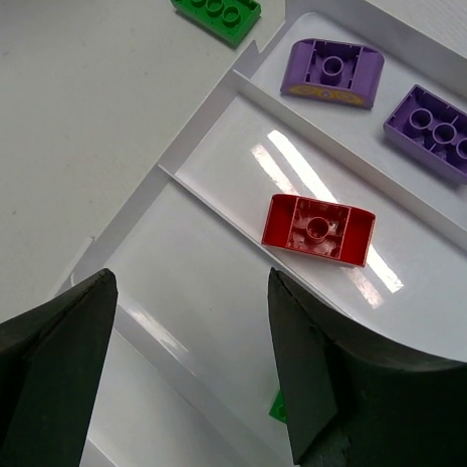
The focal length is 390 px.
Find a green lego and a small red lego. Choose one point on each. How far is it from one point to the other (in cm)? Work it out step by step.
Green lego: at (224, 11), depth ≈ 28.9 cm
Small red lego: at (306, 225), depth ≈ 23.3 cm
Gap in the image plane ≈ 16.7 cm
Depth gap = 28.9 − 23.3 = 5.6 cm
Straight-line distance = √(gap in the image plane² + depth gap²) = √(16.7² + 5.6²) = 17.6 cm
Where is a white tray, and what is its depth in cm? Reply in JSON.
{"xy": [434, 289], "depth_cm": 24.7}
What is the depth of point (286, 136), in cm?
27.8
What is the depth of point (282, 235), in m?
0.240
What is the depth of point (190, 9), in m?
0.299
